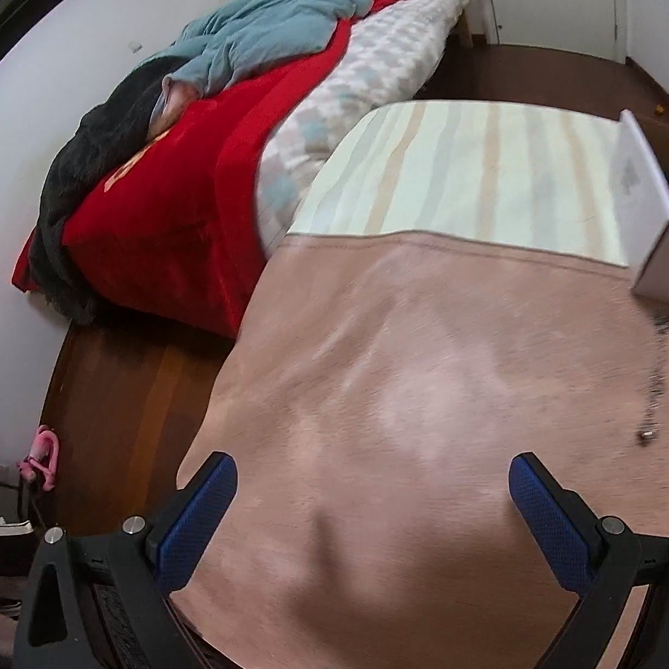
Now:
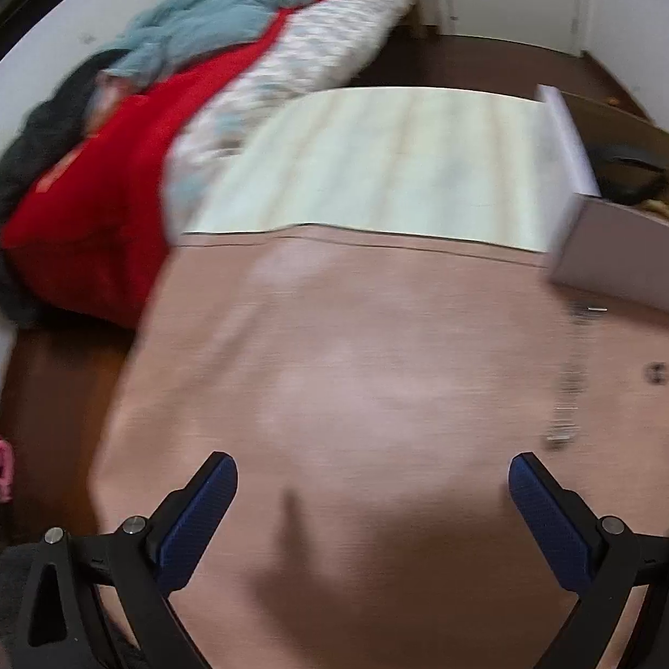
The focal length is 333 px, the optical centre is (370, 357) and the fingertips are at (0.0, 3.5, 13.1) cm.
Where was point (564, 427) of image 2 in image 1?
[650, 425]
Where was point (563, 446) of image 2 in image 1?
[649, 442]
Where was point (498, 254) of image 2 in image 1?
[591, 267]
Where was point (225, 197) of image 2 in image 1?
[325, 201]
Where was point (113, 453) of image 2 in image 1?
[204, 445]
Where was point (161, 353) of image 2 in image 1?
[264, 349]
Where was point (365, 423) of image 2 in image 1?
[478, 420]
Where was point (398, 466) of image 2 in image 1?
[501, 460]
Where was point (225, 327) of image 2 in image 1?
[336, 325]
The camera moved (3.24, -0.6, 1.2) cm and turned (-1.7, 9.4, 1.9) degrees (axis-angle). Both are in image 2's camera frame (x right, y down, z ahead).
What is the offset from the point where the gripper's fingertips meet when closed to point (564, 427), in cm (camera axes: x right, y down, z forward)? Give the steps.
Same point in image 1: (650, 425)
Lens distortion: too large to triangulate
Depth by eye ~ 13.9 cm
Right of the camera ~ 9.4 cm
Down from the camera ~ 3.4 cm
Offset = (right, down, depth) - fingertips = (9.4, 3.4, 13.9) - (0.0, 3.5, 13.1) = (9.4, -0.1, 0.8) cm
Between the fingers? no
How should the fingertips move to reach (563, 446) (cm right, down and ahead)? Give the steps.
Same point in image 1: (649, 442)
Lens distortion: too large to triangulate
Depth by eye ~ 13.6 cm
Right of the camera ~ 9.2 cm
Down from the camera ~ 4.3 cm
Offset = (right, down, depth) - fingertips = (9.2, 4.3, 13.6) - (0.0, 3.5, 13.1) = (9.2, 0.8, 0.5) cm
Between the fingers? no
